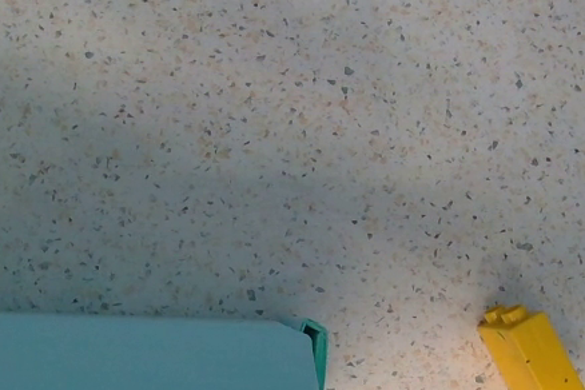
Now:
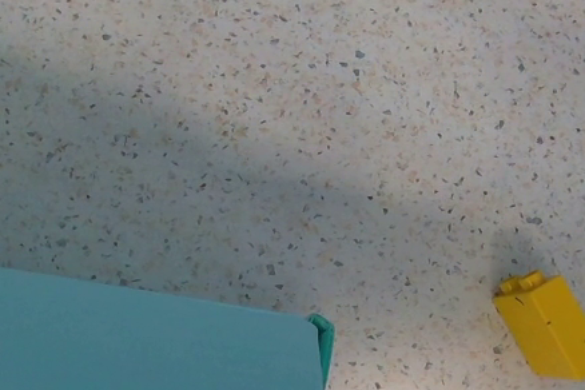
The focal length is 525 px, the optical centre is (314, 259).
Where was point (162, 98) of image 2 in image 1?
[144, 118]
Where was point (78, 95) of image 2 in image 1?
[60, 115]
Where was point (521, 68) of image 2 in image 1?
[519, 85]
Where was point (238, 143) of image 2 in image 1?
[220, 165]
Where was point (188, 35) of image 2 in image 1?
[172, 52]
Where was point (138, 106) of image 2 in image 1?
[120, 126]
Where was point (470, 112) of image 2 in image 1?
[463, 132]
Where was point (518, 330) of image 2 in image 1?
[501, 361]
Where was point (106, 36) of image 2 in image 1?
[88, 54]
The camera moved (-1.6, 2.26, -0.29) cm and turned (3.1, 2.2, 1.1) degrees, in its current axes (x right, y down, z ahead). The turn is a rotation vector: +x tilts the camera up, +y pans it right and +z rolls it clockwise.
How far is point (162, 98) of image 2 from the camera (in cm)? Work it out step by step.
Same point in image 1: (144, 118)
Lens distortion: small
With the camera's turn undone = (144, 118) rotated by (-3.1, -2.2, -1.1) degrees = (121, 150)
Shift in y = 150 - 98 = 52 px
Pixels from centre = 150 - 259 = -109 px
Depth = (focal length × move down - pixels from centre × move ahead) / shift = (525 × 2.26 - (-109) × (-0.29)) / 52 = (1186.5 - 31.61) / 52 = 1154.89 / 52 = 22.2 cm
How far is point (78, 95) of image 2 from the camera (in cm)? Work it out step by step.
Same point in image 1: (60, 115)
Lens distortion: small
With the camera's turn undone = (60, 115) rotated by (-3.1, -2.2, -1.1) degrees = (36, 148)
Shift in y = 148 - 95 = 53 px
Pixels from centre = 148 - 259 = -111 px
Depth = (focal length × move down - pixels from centre × move ahead) / shift = (525 × 2.26 - (-111) × (-0.29)) / 53 = (1186.5 - 32.19) / 53 = 1154.31 / 53 = 21.8 cm
